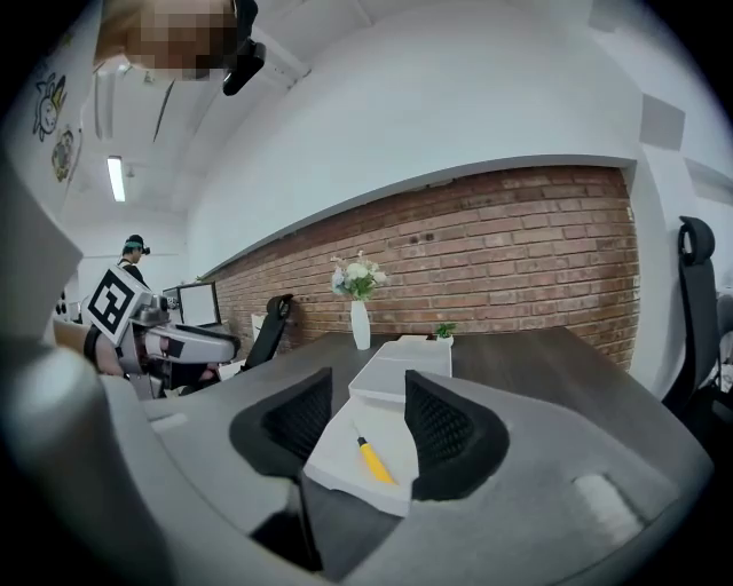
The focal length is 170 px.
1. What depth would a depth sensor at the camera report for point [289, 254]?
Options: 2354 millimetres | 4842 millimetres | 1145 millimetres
1145 millimetres
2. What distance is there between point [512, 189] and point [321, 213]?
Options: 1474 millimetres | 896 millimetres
896 millimetres
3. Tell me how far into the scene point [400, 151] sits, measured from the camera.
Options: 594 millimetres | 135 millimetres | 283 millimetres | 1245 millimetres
594 millimetres
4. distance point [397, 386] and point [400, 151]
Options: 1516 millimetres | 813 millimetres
813 millimetres
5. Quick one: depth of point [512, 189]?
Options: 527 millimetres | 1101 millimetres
527 millimetres
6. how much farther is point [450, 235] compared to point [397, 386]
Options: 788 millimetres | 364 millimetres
364 millimetres
